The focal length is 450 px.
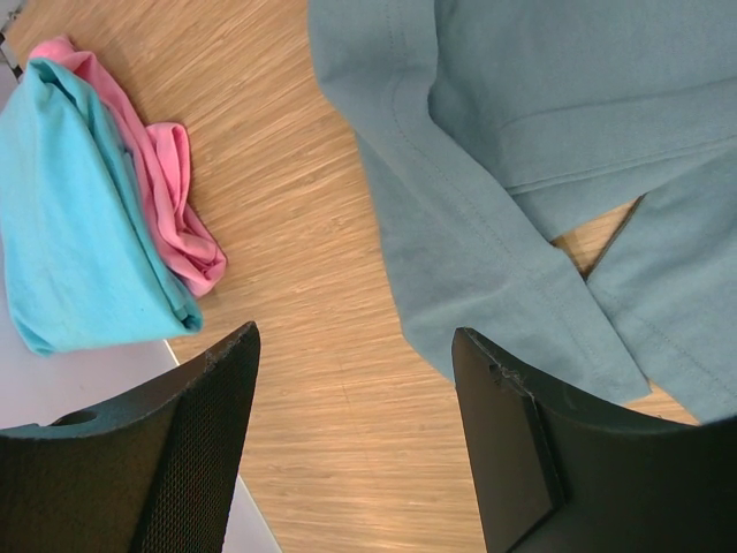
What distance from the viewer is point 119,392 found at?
0.462m

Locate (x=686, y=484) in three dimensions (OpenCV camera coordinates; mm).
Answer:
(35, 22, 49)

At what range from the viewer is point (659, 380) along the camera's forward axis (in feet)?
0.810

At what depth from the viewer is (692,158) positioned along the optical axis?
0.180 metres

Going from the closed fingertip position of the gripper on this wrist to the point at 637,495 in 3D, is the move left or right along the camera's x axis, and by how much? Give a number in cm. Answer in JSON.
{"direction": "right", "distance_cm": 3.7}

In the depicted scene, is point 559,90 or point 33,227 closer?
point 559,90

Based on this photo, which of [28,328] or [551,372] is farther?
[28,328]

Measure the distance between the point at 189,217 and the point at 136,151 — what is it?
5.8cm

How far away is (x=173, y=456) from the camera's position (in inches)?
3.15

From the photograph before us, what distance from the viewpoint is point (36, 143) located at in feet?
0.939

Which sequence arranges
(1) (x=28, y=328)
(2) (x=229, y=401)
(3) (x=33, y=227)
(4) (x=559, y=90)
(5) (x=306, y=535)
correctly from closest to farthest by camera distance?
(2) (x=229, y=401) → (4) (x=559, y=90) → (3) (x=33, y=227) → (1) (x=28, y=328) → (5) (x=306, y=535)

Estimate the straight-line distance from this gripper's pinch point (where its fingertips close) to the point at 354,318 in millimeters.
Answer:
176

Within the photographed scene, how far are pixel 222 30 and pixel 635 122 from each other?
0.800ft

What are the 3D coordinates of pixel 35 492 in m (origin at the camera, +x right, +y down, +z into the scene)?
(-0.038, 0.024, 0.050)

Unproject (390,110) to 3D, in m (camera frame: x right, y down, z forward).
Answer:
(0.010, -0.079, 0.210)

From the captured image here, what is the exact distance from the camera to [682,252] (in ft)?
0.718

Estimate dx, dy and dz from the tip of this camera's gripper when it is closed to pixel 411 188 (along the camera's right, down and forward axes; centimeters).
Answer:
(2.5, -6.5, 8.3)

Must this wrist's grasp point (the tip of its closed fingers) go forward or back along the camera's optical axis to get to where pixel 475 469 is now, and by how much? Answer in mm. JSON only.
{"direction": "back", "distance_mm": 27}

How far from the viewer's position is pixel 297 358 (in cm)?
36.6

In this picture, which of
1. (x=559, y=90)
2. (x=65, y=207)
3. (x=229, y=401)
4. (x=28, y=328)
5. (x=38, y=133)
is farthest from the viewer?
(x=28, y=328)

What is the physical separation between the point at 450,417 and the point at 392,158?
19.2 centimetres

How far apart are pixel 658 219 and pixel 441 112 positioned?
4.67 inches

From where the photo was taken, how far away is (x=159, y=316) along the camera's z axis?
0.328 m

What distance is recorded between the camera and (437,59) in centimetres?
22.4

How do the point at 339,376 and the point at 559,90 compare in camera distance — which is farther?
the point at 339,376

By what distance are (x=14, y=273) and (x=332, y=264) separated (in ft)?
0.984

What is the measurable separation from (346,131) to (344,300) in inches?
4.52
